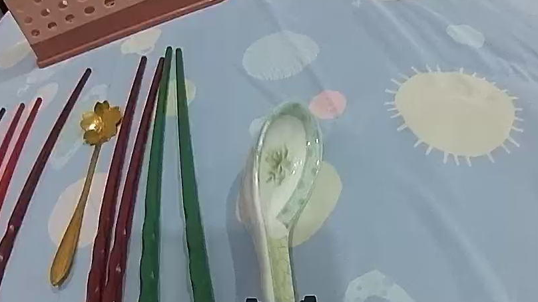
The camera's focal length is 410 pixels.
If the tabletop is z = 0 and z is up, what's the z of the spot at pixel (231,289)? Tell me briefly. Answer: Its height is 0 mm.
